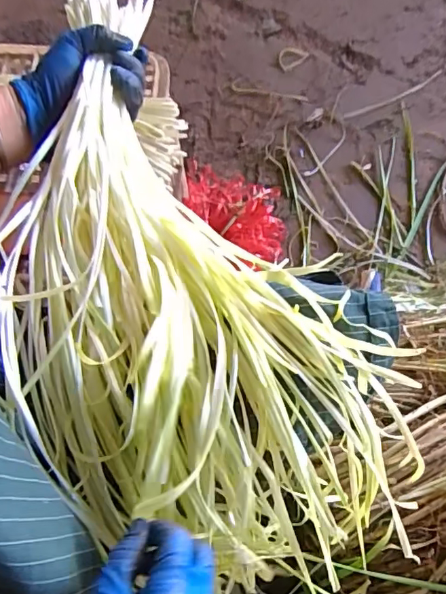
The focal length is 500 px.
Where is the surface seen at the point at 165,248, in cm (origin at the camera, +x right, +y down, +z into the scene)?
(-4.1, -2.8, 40.4)

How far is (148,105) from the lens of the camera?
623mm

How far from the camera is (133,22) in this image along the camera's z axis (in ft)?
1.90

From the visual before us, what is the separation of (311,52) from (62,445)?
936mm

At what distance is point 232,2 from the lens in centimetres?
115.8

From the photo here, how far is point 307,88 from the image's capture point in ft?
3.37

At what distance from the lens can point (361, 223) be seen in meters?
0.89

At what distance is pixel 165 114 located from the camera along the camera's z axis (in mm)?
624

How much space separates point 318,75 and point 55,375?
85.7cm

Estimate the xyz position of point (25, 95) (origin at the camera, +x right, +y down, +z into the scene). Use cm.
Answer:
(-16.3, -15.6, 47.8)

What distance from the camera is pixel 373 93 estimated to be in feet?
3.36

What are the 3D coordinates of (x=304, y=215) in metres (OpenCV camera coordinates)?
(0.145, -0.120, 0.906)

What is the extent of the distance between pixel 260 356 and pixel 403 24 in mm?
1014

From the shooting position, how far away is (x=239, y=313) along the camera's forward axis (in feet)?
1.19

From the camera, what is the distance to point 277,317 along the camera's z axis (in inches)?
14.10
